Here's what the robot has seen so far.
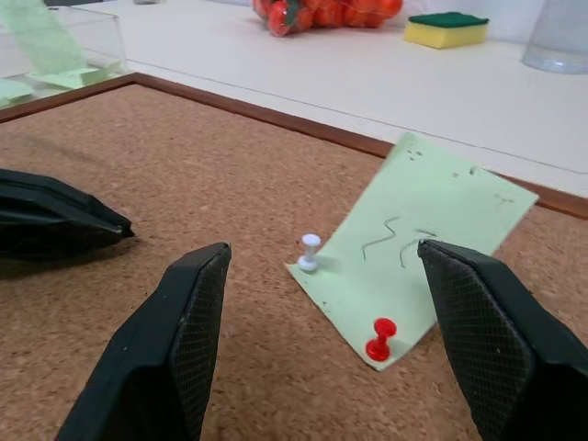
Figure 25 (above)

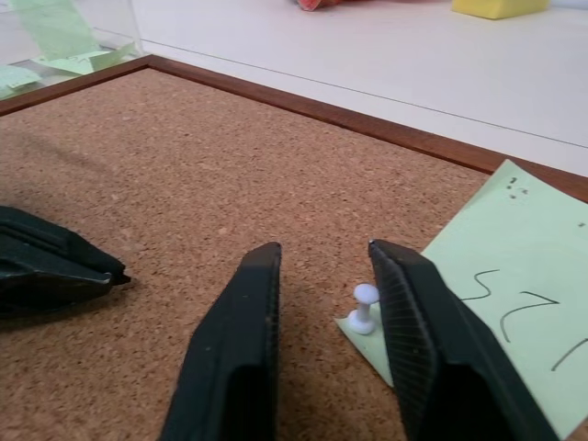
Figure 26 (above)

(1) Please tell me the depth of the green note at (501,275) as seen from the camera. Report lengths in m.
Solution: Roughly 0.106m
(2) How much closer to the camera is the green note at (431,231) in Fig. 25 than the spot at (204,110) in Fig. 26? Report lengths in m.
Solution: 0.087m
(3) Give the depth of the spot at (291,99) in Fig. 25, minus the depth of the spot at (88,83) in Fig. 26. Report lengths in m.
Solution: 0.074m
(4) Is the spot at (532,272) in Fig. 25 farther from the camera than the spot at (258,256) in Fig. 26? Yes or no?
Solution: Yes
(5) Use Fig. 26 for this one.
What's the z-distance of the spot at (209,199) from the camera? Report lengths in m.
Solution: Roughly 0.146m
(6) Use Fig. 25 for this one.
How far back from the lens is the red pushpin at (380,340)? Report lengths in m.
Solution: Roughly 0.108m
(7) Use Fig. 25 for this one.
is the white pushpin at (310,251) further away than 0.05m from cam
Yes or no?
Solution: Yes
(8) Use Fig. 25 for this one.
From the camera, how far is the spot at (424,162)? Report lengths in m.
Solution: Roughly 0.131m
